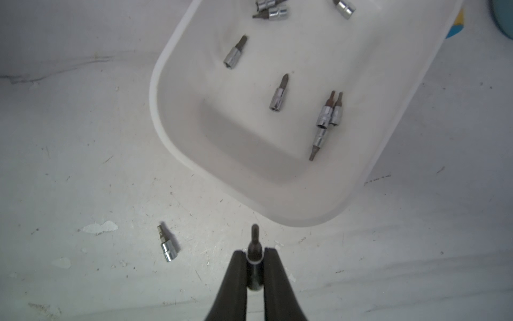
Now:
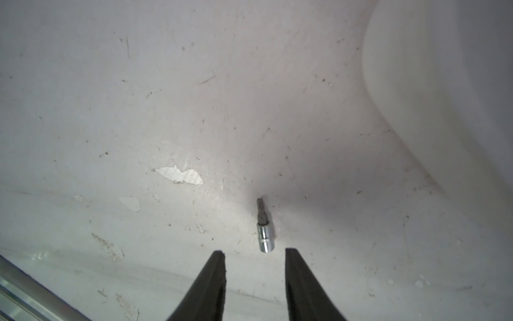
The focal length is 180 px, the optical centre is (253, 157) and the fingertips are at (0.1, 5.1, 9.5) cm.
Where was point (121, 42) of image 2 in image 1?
[42, 150]
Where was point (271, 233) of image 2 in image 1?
[173, 247]
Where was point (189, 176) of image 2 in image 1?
[106, 226]
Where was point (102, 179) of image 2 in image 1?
[35, 251]
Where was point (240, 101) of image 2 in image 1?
[132, 166]
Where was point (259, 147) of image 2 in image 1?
[151, 191]
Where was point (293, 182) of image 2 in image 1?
[179, 207]
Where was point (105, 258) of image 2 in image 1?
out of view
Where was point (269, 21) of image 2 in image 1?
[140, 118]
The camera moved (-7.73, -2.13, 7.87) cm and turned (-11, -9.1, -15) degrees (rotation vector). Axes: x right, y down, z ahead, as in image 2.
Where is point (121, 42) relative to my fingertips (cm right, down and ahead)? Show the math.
Match in image 1: (42, 150)
Lens distortion: small, but non-square pixels can throw off triangulation
Depth by eye ≈ 11.6 cm
Right of the camera ≈ -8.5 cm
Down from the camera ≈ -6.9 cm
Offset = (right, down, depth) − fingertips = (-8.5, -6.9, 11.6) − (0.1, 5.1, 9.5) = (-8.6, -12.0, 2.1) cm
Between the fingers? no
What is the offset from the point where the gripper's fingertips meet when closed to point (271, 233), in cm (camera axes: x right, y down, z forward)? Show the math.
Match in image 1: (173, 247)
Lens distortion: small
Corrected for the turn = (173, 247) rotated by (11, 9.1, 15) degrees = (195, 187)
Shift in x = 195 − 271 = -76 px
Pixels from centre = 195 − 253 = -58 px
Depth = (focal length × move right − pixels from centre × move ahead) ÷ shift = (180 × (-7.73) − (-58) × 7.87) ÷ (-76) = (-1391.4 − (-456.46)) ÷ (-76) = -934.94 ÷ (-76) = 12.3 cm
Right of the camera ≈ 1.3 cm
Down from the camera ≈ 4.9 cm
Offset = (right, down, depth) − fingertips = (1.3, 4.9, 12.3) − (0.1, 5.1, 9.5) = (1.2, -0.2, 2.8) cm
Between the fingers? no
